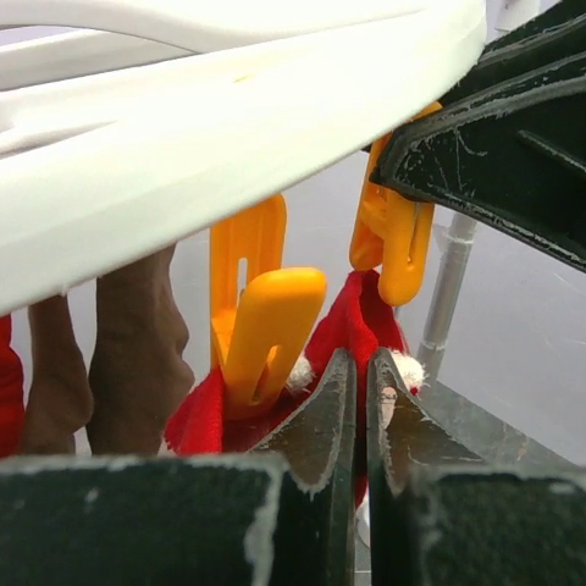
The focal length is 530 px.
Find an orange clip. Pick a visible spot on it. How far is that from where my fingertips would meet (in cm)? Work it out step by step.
Where the fingertips would meet: pixel (363, 360), depth ≈ 14.9 cm
Orange clip: pixel (393, 219), depth ≈ 14.0 cm
Forward = object depth − fingertip depth = 14.0 − 14.9 = -0.9 cm
Right of the fingertips ≈ 0.8 cm
Down from the fingertips ≈ -3.9 cm
Total distance = √(forward² + right² + down²) = √((-0.9)² + 0.8² + (-3.9)²) = 4.1 cm
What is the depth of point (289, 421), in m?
0.09
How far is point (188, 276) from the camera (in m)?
0.65
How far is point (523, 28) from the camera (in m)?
0.15
